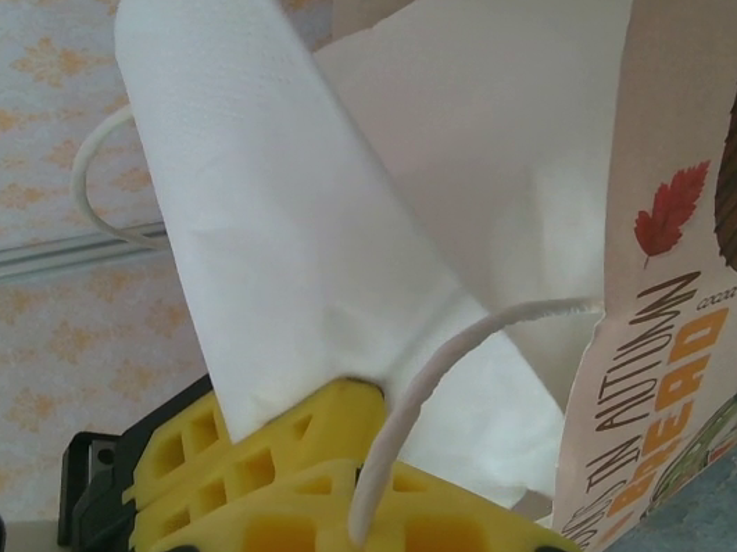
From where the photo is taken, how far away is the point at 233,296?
0.110 metres

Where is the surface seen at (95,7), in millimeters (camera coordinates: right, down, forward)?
(-205, -201, 403)

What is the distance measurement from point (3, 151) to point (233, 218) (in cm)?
53.8

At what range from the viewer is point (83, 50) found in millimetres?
438

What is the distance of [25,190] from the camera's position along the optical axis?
59.0 centimetres

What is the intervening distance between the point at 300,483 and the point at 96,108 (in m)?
0.529

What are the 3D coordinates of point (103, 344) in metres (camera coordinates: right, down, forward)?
(-0.358, 0.093, 0.725)

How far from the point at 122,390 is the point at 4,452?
14.6cm

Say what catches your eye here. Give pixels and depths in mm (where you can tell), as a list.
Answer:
- napkin [278,201]: 102 mm
- bag [691,271]

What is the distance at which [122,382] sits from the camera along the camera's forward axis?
0.719 m

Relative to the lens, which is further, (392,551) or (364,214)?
(364,214)

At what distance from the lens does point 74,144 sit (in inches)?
21.59

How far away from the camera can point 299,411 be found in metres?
0.121

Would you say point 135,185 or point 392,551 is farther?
point 135,185

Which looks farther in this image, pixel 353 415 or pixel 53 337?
pixel 53 337

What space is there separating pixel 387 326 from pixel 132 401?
0.699 meters

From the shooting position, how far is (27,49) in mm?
417

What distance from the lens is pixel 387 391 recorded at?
0.398 feet
